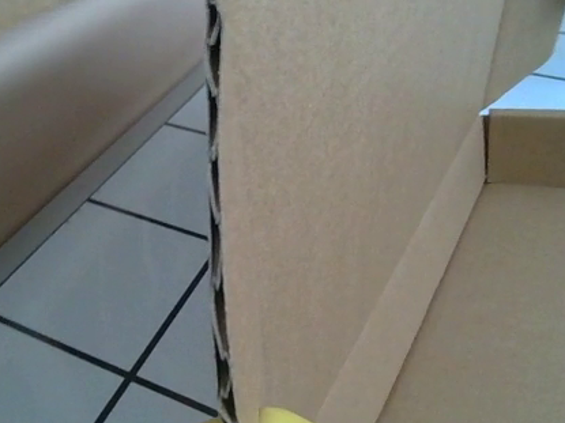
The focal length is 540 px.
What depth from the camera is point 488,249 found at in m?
0.303

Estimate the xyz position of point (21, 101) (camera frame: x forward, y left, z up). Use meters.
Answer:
(0.320, 0.160, 0.068)

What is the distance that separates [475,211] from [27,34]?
0.938ft

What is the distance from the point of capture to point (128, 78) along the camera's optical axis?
16.50 inches

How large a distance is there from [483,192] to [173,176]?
0.200 metres

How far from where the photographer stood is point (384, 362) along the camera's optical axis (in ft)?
0.703

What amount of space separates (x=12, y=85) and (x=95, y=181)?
80mm

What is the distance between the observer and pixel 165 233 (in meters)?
0.323

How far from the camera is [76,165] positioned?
38.0cm

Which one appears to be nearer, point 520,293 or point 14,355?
point 14,355

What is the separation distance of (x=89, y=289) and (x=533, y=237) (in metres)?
0.247

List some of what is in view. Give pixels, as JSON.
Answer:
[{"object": "paper box", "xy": [347, 178]}]

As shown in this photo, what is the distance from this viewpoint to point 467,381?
0.788ft

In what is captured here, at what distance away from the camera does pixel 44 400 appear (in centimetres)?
23.6

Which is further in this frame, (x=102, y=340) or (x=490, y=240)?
(x=490, y=240)

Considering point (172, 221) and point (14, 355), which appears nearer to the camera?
point (14, 355)

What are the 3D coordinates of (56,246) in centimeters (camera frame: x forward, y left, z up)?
(31.0, 13.5, -2.1)

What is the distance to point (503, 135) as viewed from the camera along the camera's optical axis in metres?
0.334
